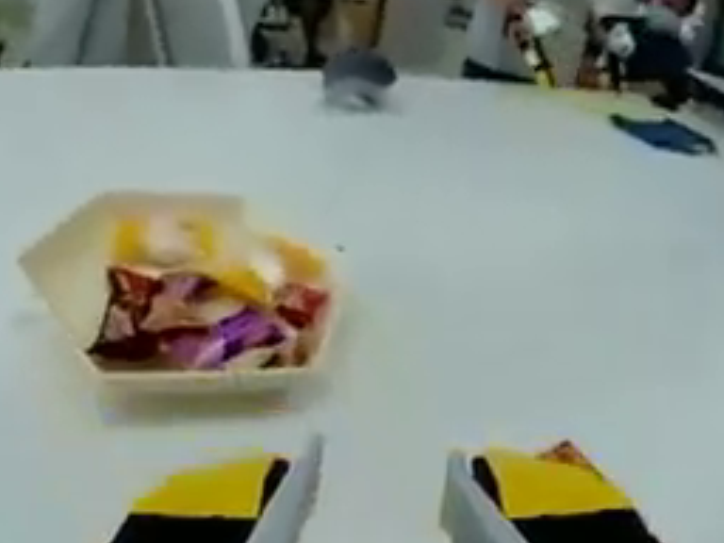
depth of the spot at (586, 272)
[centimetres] Its depth is about 54.2 cm.
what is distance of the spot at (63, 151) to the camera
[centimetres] 54.7 cm.
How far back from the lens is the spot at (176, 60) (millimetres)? The camera is 1206 mm from the spot at (176, 60).
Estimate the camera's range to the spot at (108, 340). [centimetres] It's roughly 30.6 cm from the lens.
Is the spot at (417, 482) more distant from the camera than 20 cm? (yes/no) Yes.
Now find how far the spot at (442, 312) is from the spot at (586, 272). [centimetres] It's about 18.4 cm.
